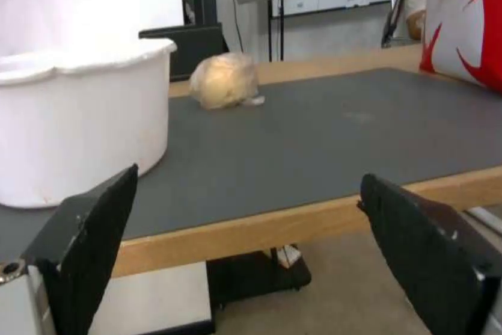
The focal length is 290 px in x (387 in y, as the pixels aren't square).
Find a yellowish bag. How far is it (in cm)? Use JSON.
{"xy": [225, 80], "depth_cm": 46.7}
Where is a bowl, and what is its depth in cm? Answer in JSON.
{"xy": [61, 124], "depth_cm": 24.3}
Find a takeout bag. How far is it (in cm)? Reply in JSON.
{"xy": [469, 26], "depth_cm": 43.3}
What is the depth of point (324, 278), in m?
1.351
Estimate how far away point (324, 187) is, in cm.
27.4
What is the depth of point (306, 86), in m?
0.566
